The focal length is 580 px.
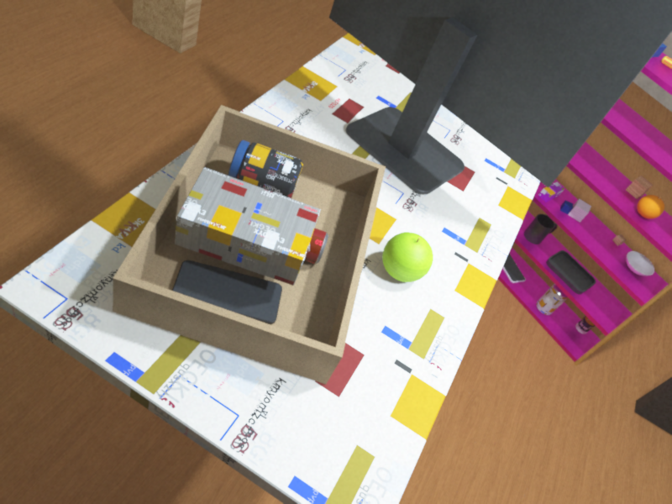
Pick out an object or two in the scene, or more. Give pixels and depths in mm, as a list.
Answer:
- monitor [500,76]: 974 mm
- jar [265,168]: 923 mm
- box [246,226]: 775 mm
- phone [230,291]: 825 mm

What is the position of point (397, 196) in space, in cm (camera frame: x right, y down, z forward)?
(11.6, -10.5, 108.3)

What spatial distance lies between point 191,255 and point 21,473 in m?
0.84

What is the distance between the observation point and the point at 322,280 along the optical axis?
89.8 centimetres

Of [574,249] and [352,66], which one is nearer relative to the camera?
[352,66]

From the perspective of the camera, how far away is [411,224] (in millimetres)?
1044

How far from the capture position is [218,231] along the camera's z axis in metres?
0.76

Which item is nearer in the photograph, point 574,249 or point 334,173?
point 334,173

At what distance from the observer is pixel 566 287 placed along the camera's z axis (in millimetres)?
1967

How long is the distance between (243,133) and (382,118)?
0.34m

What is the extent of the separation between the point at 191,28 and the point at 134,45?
247 mm

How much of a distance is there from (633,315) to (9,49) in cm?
240.4

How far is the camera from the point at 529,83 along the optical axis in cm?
94.6

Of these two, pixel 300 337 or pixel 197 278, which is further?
pixel 197 278

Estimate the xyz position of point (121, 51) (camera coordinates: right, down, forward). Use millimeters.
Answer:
(-885, -826, 2386)

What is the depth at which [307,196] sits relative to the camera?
3.303 feet

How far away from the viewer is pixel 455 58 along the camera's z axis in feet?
3.23

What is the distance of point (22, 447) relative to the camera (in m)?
1.35
